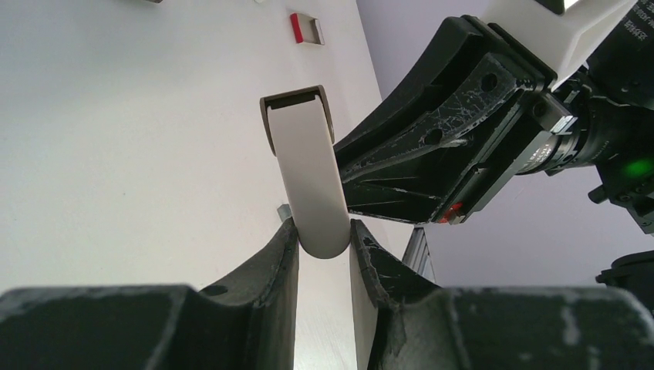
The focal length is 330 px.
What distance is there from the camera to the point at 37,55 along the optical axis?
183 mm

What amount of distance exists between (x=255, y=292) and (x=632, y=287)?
479 millimetres

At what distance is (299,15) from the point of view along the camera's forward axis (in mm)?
443

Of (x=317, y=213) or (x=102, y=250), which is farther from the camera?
(x=102, y=250)

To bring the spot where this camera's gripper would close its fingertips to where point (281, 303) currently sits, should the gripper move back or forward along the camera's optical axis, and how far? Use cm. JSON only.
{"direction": "back", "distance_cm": 6.9}

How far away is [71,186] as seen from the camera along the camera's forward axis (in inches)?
7.37

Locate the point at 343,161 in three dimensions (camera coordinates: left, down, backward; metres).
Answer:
(-0.008, -0.015, -0.185)

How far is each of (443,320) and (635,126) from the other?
0.247m

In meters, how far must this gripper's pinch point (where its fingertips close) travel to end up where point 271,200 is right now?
0.205

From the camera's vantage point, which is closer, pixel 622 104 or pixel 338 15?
pixel 622 104

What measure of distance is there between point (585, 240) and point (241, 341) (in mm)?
904

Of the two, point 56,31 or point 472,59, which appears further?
point 56,31

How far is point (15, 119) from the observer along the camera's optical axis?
170mm

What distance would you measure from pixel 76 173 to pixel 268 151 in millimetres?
183

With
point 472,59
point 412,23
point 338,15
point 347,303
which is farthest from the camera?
point 412,23

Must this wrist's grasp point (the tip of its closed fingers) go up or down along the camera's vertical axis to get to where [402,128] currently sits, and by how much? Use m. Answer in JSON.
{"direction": "up", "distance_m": 0.050}

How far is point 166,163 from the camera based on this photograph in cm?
24.4

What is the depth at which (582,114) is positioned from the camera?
0.610ft

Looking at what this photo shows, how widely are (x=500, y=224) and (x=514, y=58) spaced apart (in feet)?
2.439

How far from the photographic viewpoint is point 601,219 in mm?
706

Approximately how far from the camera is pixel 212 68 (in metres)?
0.298

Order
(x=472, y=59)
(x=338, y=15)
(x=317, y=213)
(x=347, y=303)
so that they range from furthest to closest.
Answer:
(x=338, y=15), (x=347, y=303), (x=472, y=59), (x=317, y=213)

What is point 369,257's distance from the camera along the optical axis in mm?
97

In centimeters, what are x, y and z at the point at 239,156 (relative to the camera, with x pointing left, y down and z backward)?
(8.5, -3.0, -31.2)

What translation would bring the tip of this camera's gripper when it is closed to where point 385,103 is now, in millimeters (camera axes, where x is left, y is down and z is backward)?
(-32, -63, -32)

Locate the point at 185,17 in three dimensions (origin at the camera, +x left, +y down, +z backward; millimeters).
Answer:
(122, -145, -280)
